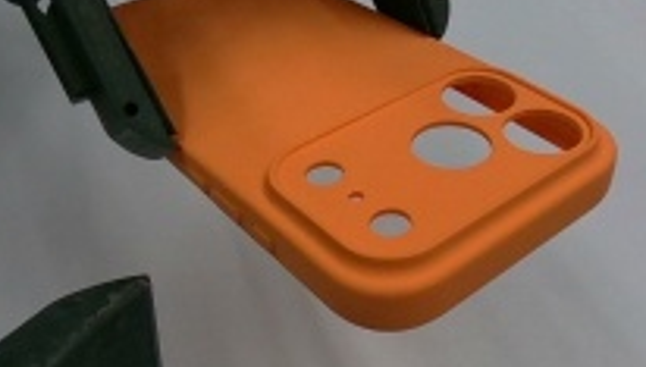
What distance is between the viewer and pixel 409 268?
11.9 centimetres

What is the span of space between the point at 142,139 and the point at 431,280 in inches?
2.92

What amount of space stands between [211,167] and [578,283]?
0.190 meters

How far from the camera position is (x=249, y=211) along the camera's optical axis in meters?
0.139

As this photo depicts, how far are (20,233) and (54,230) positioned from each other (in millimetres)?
11

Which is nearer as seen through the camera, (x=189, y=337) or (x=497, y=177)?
(x=497, y=177)

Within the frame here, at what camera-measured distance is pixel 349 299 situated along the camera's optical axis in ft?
0.394

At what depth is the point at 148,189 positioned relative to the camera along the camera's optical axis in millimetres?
289

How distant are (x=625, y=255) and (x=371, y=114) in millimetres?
196

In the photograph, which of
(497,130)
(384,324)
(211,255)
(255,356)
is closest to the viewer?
(384,324)

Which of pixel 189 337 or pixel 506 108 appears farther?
pixel 189 337

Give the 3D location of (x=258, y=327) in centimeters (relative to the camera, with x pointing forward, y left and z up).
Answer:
(24.3, 2.2, -5.1)

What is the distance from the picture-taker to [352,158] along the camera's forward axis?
0.143 metres

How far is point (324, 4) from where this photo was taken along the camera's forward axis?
0.205m

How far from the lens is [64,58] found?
6.22 inches

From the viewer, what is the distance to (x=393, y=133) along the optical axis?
149 mm

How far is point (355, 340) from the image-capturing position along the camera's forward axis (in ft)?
0.796

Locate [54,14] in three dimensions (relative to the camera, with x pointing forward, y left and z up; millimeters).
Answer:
(156, 55, 35)

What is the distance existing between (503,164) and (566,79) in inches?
11.90

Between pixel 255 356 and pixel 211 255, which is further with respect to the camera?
pixel 211 255

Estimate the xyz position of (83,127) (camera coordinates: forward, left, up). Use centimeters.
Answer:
(31.4, 10.1, 2.3)

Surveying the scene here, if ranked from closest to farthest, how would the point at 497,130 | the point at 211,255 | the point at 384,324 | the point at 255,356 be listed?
the point at 384,324 → the point at 497,130 → the point at 255,356 → the point at 211,255

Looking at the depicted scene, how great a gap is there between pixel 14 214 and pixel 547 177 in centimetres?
21.0
